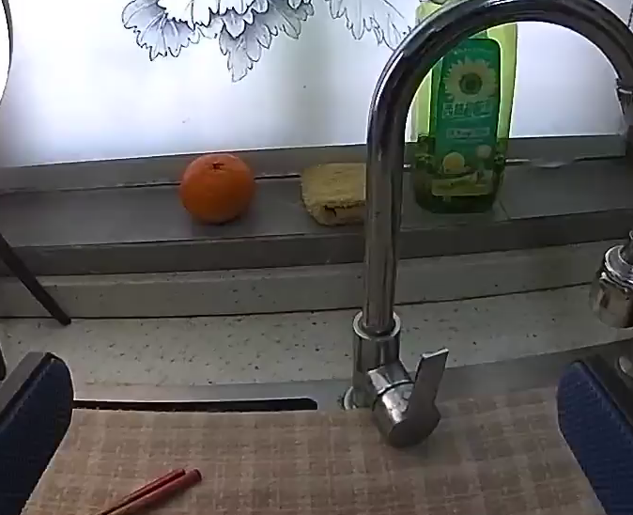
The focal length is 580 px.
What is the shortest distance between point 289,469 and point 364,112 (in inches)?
14.06

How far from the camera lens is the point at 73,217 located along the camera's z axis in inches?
22.94

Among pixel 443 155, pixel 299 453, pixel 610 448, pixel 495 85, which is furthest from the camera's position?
pixel 443 155

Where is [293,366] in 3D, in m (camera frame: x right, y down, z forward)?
(-0.021, 0.100, 0.528)

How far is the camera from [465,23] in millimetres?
278

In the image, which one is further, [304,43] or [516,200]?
[516,200]

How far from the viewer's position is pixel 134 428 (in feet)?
1.386

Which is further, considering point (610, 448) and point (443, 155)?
point (443, 155)

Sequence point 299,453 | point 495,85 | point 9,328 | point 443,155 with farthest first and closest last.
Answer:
point 9,328
point 443,155
point 495,85
point 299,453

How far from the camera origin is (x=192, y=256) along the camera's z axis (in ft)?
1.820

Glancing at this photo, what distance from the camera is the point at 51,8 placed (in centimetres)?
48.7

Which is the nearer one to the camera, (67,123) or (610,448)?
(610,448)

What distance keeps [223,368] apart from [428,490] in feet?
0.757

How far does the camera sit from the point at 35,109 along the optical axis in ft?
1.819

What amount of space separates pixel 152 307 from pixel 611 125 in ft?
1.799

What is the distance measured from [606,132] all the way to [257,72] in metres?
0.404

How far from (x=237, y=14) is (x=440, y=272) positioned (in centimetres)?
31.8

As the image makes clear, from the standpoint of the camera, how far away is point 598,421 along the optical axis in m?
0.093

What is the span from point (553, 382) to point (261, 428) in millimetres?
262

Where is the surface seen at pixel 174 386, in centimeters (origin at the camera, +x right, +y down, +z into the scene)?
(-12.8, 11.9, 50.8)

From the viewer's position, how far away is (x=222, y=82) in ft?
1.800

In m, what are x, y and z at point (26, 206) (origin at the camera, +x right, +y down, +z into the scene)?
(-0.329, -0.051, 0.600)

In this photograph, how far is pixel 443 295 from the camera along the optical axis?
1.912 ft
